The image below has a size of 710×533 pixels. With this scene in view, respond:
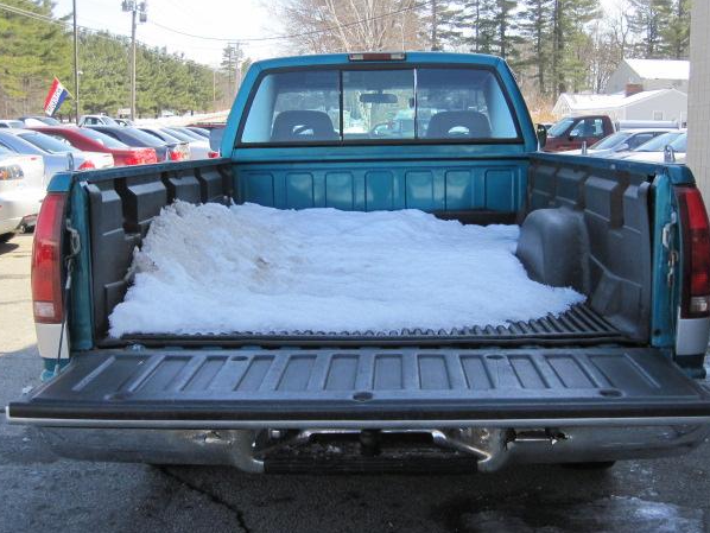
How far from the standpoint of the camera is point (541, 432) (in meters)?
2.67

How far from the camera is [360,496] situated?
3734mm

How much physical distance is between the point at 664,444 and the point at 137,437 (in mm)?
1728

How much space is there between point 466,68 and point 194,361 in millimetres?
3183

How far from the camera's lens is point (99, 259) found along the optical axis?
3089mm

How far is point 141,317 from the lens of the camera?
10.4 ft

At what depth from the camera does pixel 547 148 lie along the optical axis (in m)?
22.5

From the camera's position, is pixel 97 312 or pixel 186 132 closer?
pixel 97 312

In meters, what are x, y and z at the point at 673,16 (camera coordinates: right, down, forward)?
(30.79, -24.20, 78.71)

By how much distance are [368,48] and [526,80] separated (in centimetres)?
3367

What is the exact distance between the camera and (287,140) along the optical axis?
531 cm

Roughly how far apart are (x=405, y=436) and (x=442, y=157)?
9.31ft

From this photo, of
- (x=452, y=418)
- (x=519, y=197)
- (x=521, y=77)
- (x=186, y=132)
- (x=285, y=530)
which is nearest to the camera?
(x=452, y=418)

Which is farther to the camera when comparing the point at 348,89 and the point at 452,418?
the point at 348,89

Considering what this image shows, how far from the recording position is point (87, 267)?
3014mm

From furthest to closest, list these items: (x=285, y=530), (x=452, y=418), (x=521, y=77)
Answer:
1. (x=521, y=77)
2. (x=285, y=530)
3. (x=452, y=418)

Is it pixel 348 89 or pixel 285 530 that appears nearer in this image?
pixel 285 530

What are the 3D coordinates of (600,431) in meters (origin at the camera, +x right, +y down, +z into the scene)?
(0.78, 0.53, 2.61)

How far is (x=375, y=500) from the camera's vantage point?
3.69 meters

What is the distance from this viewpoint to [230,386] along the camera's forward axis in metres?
2.65

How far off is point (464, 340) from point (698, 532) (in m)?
1.36

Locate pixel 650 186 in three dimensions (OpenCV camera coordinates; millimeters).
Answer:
(1050, -283, 2905)

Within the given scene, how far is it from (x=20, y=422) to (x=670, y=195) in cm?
226
